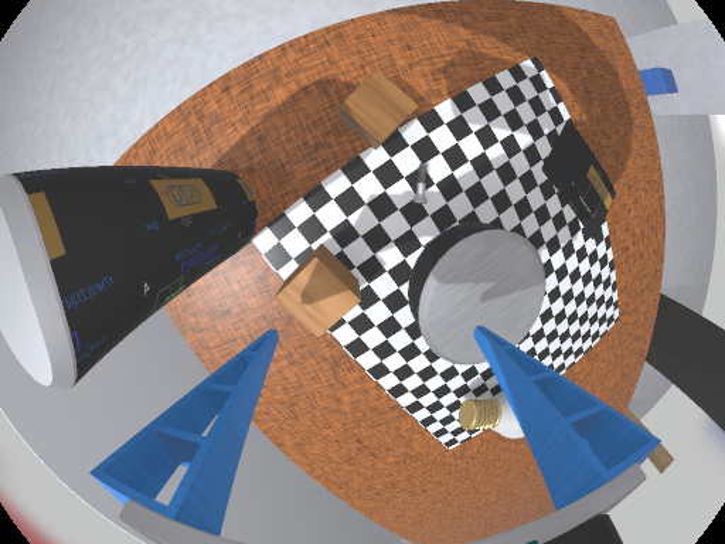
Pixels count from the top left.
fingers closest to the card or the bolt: the bolt
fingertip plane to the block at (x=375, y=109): 3 centimetres
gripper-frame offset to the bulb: right 9 centimetres; down 10 centimetres; forward 2 centimetres
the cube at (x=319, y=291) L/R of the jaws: left
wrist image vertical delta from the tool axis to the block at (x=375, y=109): up 10 centimetres
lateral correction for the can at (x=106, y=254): left 6 centimetres
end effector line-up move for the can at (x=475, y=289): right 5 centimetres; up 1 centimetre
